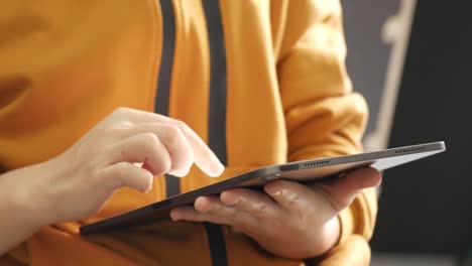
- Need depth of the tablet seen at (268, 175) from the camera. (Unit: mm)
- 707 mm, roughly.
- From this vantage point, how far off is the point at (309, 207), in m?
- Approximately 0.820 m.
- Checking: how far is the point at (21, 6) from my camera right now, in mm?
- Roughly 845 mm.
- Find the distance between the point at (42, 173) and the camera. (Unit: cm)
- It's roughly 78.0 cm from the lens.
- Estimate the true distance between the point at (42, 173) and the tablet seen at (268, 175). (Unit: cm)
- roughly 19.6 cm
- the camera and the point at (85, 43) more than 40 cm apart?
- Yes
